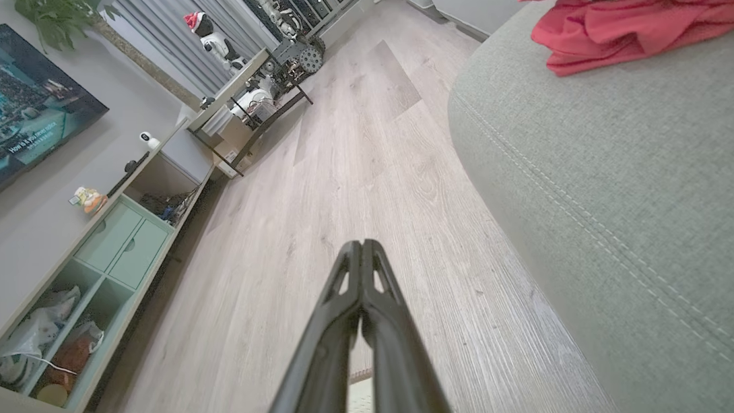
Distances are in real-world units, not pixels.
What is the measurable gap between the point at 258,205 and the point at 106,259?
0.710 m

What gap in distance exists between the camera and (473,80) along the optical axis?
0.411 m

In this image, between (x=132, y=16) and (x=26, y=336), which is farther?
(x=132, y=16)

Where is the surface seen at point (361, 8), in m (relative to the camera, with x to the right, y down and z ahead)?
(-0.051, -2.069, 3.443)

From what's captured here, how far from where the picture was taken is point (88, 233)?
1470mm

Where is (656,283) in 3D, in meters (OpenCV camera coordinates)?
(0.150, 0.040, 0.177)

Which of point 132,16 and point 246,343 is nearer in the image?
point 246,343

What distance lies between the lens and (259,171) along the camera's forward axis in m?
2.154

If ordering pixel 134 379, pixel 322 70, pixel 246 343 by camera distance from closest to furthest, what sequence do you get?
pixel 246 343
pixel 134 379
pixel 322 70

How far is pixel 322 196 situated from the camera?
4.346ft

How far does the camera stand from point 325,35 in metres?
3.501

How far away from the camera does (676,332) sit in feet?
0.541

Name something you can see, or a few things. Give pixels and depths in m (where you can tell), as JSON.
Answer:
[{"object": "low cabinet", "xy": [77, 271], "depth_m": 1.417}, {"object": "seat", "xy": [636, 176], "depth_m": 0.204}, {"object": "clothing", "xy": [642, 7]}]

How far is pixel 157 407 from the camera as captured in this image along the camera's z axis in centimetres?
113.6

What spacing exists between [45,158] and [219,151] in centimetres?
93.1

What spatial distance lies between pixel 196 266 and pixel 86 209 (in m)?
0.742

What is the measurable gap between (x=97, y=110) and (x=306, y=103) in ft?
4.551

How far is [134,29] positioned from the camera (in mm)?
2996
